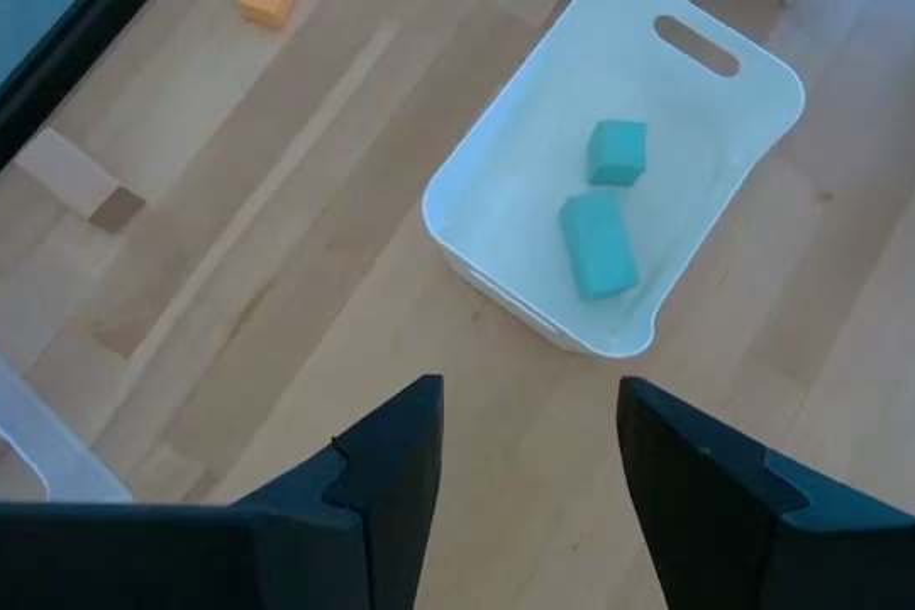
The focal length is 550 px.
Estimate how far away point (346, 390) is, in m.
0.347
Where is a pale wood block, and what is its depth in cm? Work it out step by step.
Position in the image: (51, 158)
Opposite edges: (63, 200), (94, 163)
Span in the image = √((94 − 63)² + (200 − 163)²) = 48 px
Physical span ≈ 2.9 cm
Depth = focal length × physical span ÷ span in the image = 550 × 2.9 ÷ 48 = 33.2 cm
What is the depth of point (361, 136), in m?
0.378
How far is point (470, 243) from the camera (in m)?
0.362
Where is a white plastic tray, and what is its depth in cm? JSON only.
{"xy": [604, 70], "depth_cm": 37.7}
